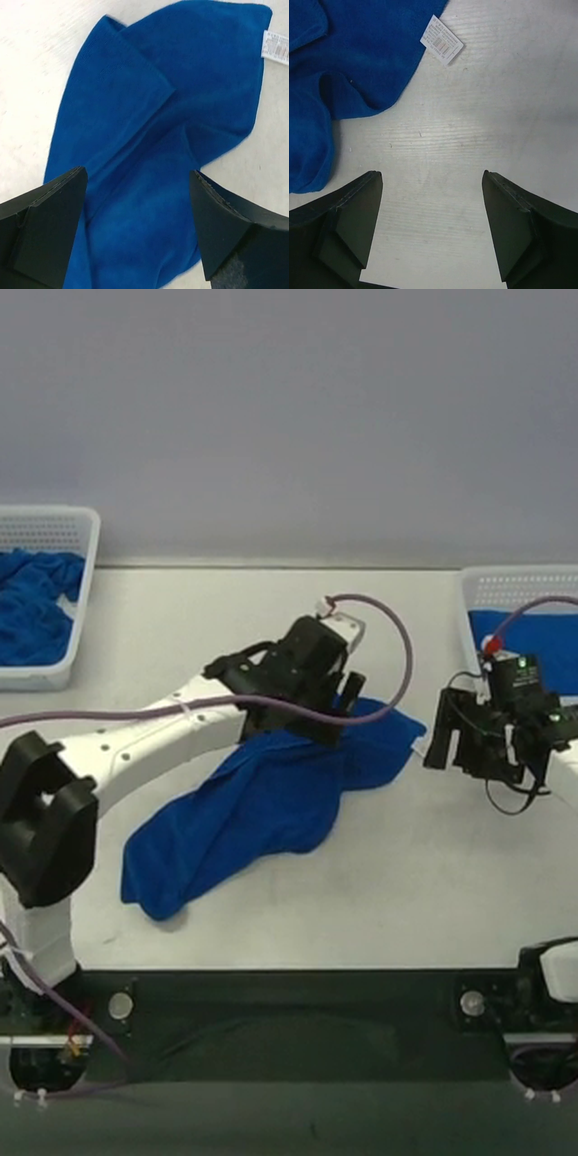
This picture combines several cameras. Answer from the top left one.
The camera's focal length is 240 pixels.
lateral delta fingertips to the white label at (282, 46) Just about 0.140 m to the right.
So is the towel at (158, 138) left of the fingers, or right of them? From what I can see, right.
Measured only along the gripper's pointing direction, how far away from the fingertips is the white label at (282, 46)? Roughly 0.146 m.
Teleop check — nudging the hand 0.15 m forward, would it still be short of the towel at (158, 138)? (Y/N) N
